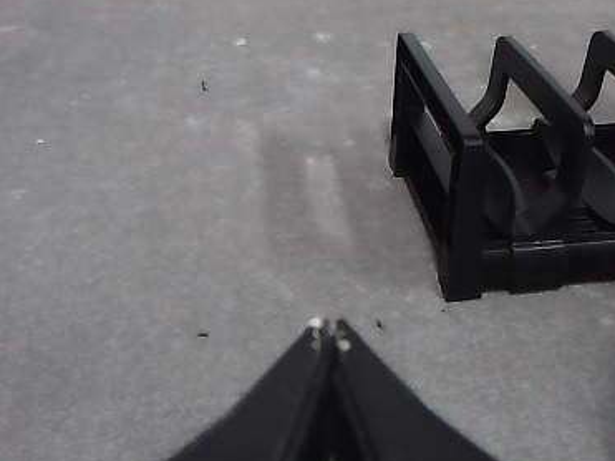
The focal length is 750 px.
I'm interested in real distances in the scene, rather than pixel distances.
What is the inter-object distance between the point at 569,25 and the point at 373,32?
6.29 inches

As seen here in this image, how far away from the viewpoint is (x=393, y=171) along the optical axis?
1.333 ft

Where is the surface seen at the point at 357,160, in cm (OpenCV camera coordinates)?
(2.8, -4.0, 41.9)

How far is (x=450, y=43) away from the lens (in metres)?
0.565

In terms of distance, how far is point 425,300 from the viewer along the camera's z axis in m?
0.321

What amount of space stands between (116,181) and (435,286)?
0.179 m

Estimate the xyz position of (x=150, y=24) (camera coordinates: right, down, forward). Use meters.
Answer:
(-0.125, -0.165, 0.596)

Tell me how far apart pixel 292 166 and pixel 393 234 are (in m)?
0.081

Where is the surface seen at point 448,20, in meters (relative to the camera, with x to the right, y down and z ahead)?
(0.115, -0.172, 0.606)

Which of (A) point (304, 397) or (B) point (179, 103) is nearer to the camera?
(A) point (304, 397)

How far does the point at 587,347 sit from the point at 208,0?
0.467 m

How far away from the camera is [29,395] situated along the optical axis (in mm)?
279

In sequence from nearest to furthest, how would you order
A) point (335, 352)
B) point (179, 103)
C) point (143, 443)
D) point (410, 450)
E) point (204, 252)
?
point (410, 450) < point (335, 352) < point (143, 443) < point (204, 252) < point (179, 103)

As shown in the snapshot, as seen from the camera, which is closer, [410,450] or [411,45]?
[410,450]

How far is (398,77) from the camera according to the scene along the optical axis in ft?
1.243

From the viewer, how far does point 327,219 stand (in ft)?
1.215

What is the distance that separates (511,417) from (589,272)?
8.6 cm

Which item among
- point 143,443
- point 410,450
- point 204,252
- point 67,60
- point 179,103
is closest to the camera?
point 410,450

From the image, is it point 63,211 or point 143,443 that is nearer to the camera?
point 143,443

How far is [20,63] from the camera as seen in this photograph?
52.9cm

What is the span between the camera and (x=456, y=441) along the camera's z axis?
89 mm

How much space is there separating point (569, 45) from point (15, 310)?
439 mm

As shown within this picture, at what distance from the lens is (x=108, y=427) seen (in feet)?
0.877
